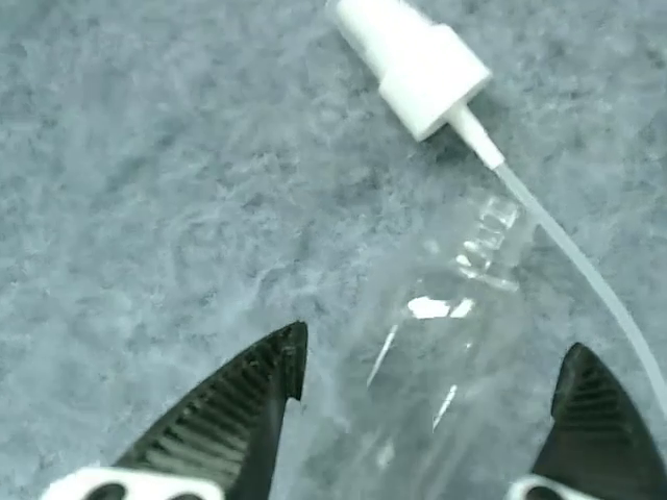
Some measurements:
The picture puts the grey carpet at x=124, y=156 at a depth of 153 mm.
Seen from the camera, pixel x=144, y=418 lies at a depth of 174 mm.
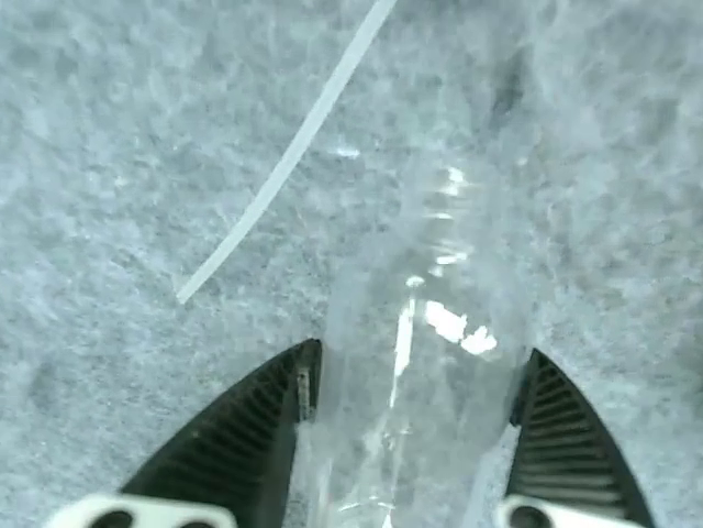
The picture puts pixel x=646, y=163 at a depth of 108 mm.
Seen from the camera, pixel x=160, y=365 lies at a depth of 133 mm.
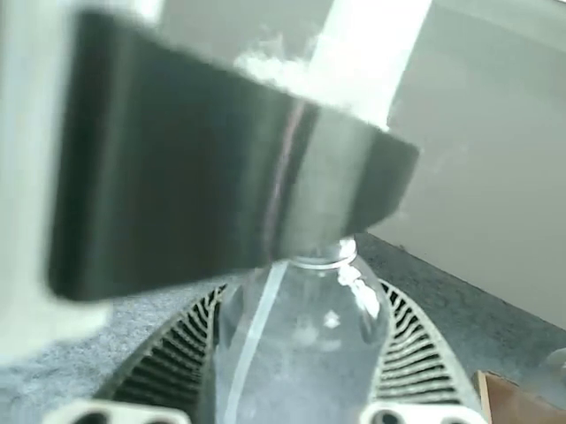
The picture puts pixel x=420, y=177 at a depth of 425 mm.
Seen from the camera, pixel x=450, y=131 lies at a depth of 399 mm.
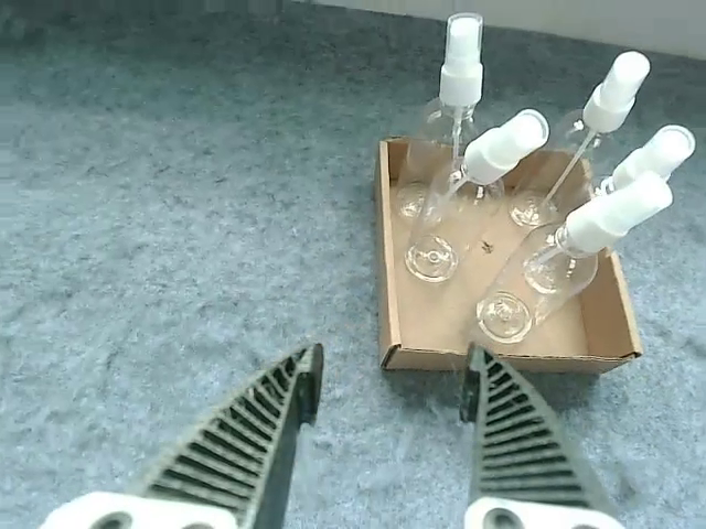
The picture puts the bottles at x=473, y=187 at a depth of 263 mm.
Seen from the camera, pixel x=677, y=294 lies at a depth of 370 mm.
